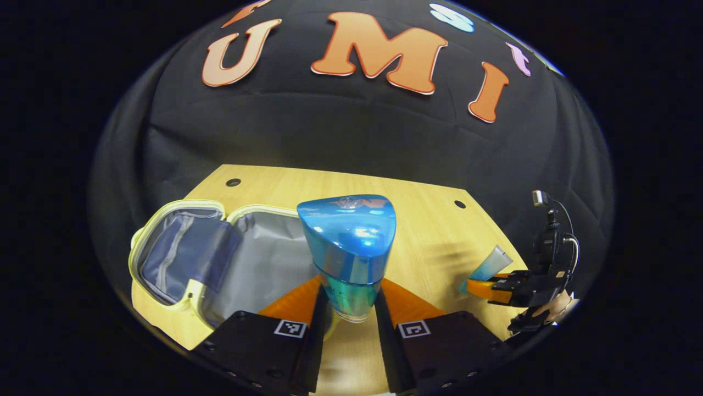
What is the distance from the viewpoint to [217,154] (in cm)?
50.6

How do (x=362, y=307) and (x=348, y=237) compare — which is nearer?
(x=348, y=237)

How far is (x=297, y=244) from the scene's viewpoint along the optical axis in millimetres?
322

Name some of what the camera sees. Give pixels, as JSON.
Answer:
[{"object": "desk", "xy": [428, 220]}, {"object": "suitcase", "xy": [219, 258]}]

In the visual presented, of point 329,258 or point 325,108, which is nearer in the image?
point 329,258

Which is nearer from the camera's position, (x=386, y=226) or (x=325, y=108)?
(x=386, y=226)

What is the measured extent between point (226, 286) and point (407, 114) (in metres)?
0.636

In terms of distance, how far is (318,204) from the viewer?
0.083 meters

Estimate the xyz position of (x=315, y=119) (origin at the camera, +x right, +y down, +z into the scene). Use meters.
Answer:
(-0.104, -0.273, 0.459)

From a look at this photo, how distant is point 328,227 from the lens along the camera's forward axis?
0.073 meters

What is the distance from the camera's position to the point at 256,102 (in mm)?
399

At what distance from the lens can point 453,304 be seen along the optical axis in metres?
0.243

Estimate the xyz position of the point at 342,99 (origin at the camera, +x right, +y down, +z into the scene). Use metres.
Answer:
(-0.021, -0.314, 0.406)

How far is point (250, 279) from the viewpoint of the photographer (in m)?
0.232

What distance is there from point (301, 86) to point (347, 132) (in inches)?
8.38

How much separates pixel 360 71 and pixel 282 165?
1.410ft

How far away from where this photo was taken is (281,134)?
49.5 cm

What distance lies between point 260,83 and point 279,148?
261 mm
